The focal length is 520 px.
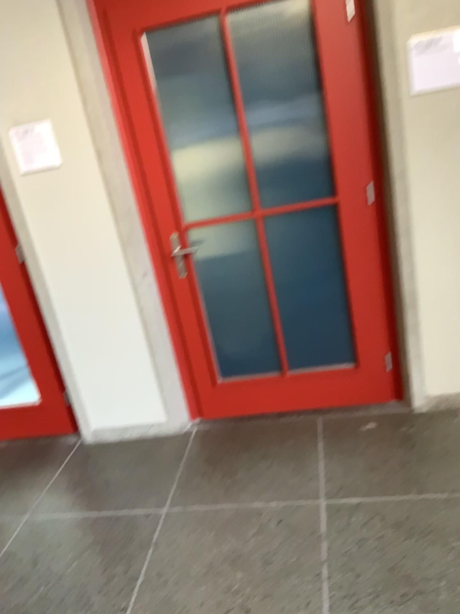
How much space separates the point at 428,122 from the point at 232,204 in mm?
1525

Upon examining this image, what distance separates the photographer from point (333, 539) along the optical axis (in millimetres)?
1928

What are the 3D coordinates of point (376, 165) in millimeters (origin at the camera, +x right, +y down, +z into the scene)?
(663, -637, 2357)

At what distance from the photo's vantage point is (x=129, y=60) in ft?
7.60

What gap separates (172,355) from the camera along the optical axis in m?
2.80

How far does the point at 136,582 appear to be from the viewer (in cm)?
191

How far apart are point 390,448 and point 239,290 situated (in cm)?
159

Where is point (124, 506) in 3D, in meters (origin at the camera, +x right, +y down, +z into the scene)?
(-0.48, 0.91, 2.34)

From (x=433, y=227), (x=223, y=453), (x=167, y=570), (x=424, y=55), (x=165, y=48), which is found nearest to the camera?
(x=167, y=570)

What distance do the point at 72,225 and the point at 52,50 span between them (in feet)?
2.57

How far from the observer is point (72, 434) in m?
3.08

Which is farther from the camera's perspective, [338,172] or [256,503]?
[338,172]

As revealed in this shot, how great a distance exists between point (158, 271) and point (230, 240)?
37.8 inches

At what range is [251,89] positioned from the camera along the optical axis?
2328mm

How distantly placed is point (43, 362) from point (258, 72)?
1926mm

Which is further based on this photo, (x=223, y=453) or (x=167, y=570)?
(x=223, y=453)

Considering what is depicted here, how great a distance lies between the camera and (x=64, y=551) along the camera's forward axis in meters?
2.15

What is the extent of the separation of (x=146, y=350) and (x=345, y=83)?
1.61 m

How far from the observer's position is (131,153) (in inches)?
98.0

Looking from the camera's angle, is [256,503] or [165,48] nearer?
[256,503]

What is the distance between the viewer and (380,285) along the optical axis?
99.9 inches

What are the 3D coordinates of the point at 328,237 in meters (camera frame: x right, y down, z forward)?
(0.47, -0.32, 2.47)

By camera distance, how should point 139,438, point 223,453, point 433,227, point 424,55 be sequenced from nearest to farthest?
1. point 424,55
2. point 433,227
3. point 223,453
4. point 139,438
